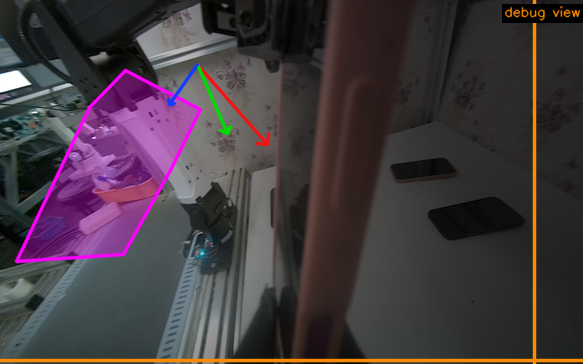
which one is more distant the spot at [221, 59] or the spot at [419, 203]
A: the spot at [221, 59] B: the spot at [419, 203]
A
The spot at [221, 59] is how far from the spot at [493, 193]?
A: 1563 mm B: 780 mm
B
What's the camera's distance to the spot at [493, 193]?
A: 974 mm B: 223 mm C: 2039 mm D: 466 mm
D
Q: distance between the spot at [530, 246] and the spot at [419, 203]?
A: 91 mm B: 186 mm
B
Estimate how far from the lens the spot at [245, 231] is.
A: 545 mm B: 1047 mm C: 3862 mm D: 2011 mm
A
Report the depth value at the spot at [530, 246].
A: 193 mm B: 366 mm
B
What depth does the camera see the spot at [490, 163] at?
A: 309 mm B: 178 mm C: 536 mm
C
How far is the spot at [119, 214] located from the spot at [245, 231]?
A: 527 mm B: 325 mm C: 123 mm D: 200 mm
A
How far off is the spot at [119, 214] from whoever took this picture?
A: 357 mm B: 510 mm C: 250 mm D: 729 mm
D
